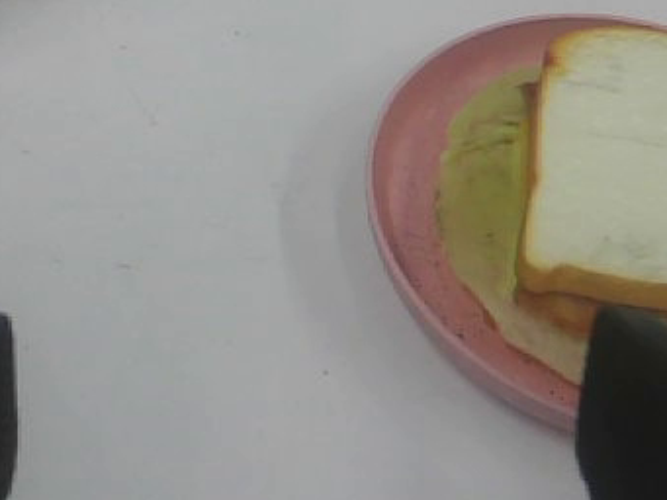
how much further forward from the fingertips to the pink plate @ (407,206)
around 286 millimeters
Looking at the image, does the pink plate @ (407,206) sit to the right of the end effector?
yep
